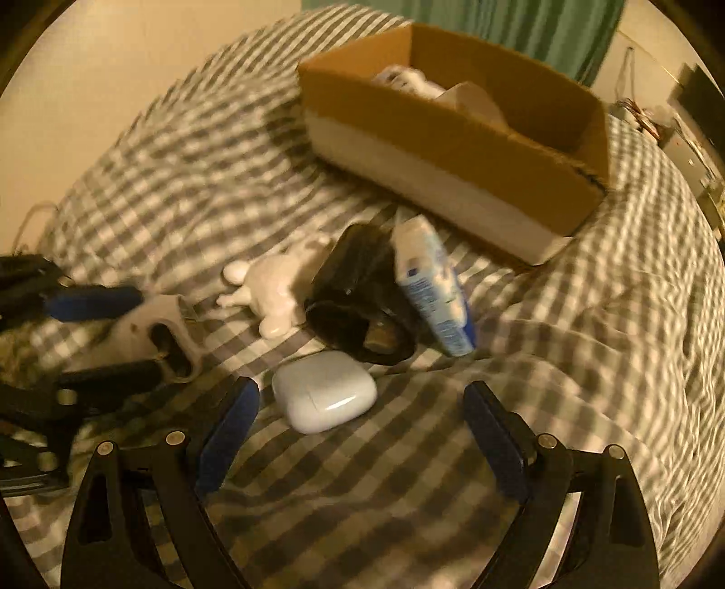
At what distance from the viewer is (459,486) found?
79 mm

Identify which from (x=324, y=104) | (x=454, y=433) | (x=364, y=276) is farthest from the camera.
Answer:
(x=324, y=104)

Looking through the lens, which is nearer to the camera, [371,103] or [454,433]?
[454,433]

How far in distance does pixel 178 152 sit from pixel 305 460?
0.23 metres

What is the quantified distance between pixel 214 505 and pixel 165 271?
134 millimetres

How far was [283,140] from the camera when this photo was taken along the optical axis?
8.48 inches

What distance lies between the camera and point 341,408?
121 mm

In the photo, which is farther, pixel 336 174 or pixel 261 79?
pixel 261 79

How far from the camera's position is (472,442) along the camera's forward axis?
0.301ft

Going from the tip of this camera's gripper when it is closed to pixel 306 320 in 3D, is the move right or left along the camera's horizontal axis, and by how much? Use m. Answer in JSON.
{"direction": "left", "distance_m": 0.035}

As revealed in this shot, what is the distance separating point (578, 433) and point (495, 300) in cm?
12.3

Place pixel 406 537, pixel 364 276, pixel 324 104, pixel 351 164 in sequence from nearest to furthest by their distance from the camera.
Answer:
pixel 406 537, pixel 364 276, pixel 324 104, pixel 351 164

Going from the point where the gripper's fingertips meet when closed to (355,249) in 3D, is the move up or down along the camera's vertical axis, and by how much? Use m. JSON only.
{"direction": "up", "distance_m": 0.064}

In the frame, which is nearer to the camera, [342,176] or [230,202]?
[230,202]

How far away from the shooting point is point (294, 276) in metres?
0.15

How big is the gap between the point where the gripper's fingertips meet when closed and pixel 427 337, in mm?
56

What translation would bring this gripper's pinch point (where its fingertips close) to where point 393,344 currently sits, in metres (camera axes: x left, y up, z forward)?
(-0.015, 0.015, 0.018)

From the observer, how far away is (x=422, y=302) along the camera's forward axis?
132mm

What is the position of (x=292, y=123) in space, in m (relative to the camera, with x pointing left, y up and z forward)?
(0.064, 0.166, 0.211)

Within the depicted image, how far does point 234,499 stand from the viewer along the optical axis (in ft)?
0.29

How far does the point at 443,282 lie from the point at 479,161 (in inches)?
2.92

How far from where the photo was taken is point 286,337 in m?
0.16

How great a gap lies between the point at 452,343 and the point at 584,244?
15.2cm

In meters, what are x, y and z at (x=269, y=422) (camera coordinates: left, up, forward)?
(0.048, -0.061, 0.130)

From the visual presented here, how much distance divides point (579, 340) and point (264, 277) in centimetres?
18.4

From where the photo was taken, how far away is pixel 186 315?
11.9cm

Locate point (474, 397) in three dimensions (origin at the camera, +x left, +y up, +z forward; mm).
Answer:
(-42, -35, 95)
